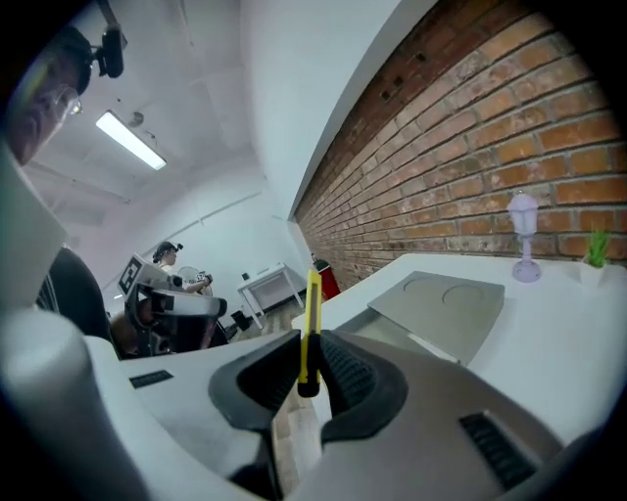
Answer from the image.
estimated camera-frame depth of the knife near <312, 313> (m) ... 0.12
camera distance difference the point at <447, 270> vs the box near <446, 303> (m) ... 0.15
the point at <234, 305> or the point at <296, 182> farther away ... point at <234, 305>
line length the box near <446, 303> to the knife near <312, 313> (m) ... 0.27
